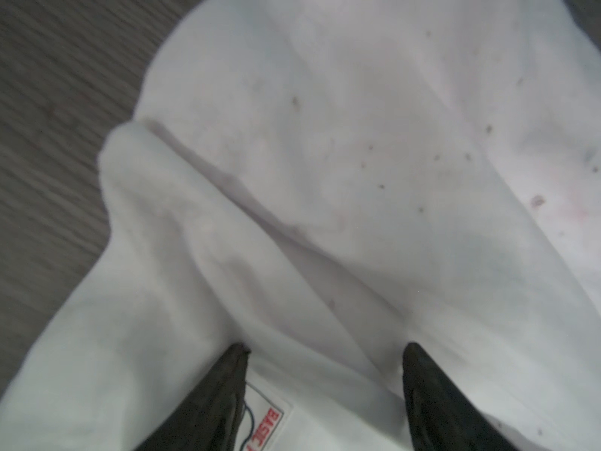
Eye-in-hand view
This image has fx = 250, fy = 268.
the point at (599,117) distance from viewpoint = 0.08 metres
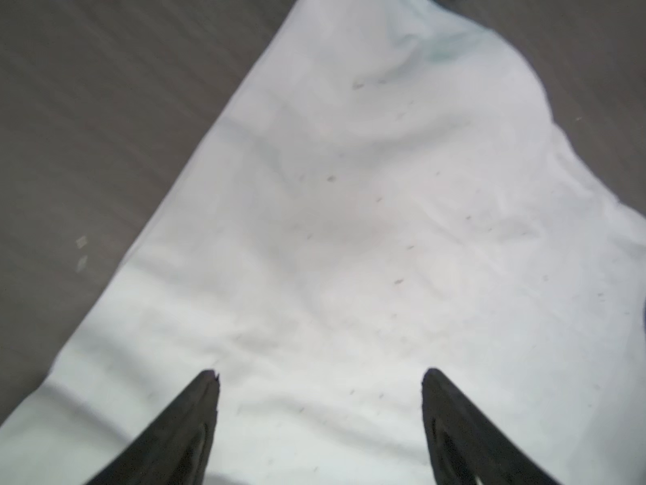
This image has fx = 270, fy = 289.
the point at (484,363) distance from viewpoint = 0.23 metres
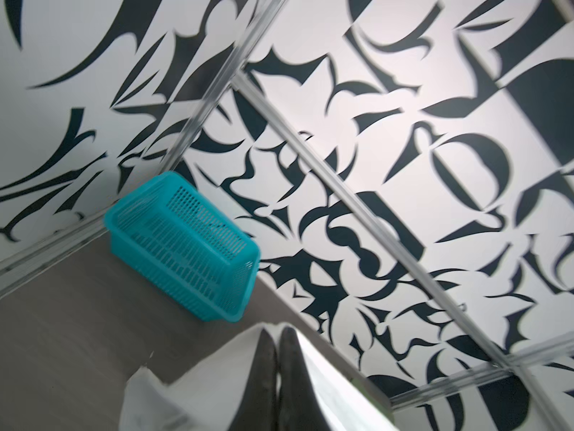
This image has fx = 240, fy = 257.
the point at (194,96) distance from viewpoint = 0.58 metres
